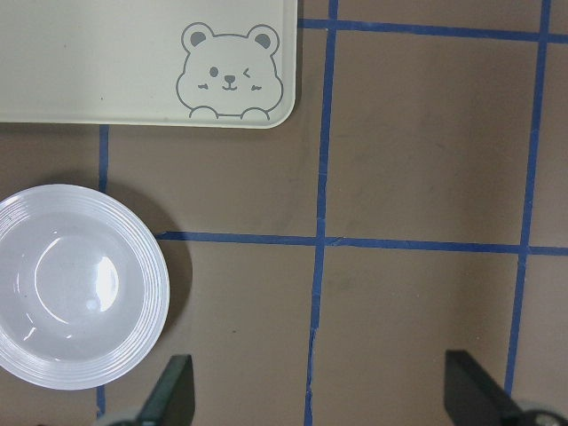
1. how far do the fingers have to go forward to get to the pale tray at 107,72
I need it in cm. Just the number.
30.5
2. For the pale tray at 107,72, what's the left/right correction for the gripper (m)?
left 0.205
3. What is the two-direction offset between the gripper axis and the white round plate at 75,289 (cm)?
left 25.0 and down 6.2
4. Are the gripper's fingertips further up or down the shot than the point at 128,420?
up
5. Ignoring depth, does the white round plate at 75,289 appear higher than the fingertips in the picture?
yes
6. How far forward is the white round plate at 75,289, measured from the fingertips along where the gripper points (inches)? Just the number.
11.8
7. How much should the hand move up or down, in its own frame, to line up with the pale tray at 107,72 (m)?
up 0.177
